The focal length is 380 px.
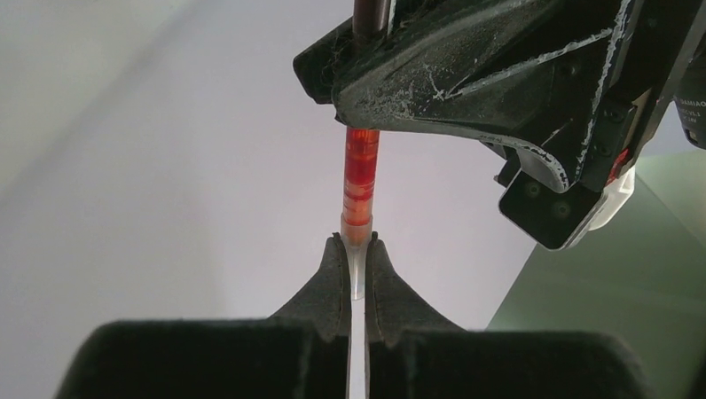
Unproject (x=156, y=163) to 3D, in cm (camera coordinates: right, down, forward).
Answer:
(-36.8, -6.8, 72.3)

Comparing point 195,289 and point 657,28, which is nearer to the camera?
point 657,28

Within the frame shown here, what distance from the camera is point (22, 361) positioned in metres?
0.667

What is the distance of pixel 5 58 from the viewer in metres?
0.457

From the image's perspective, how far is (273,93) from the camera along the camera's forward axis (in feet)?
2.567

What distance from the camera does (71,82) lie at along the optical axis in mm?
599

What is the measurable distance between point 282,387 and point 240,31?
0.841 metres

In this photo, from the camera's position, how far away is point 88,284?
0.693m

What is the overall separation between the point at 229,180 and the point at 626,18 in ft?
2.385

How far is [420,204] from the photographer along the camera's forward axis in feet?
2.786

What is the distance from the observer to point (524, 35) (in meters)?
0.109

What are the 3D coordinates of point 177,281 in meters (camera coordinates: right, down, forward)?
(-0.333, 0.156, 0.734)

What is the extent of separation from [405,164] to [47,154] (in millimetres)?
670

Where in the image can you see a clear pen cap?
(358, 272)

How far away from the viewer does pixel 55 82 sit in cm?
56.5

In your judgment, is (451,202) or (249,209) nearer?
(249,209)

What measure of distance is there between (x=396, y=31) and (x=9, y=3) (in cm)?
51.7

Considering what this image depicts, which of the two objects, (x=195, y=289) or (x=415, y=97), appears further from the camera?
(x=195, y=289)
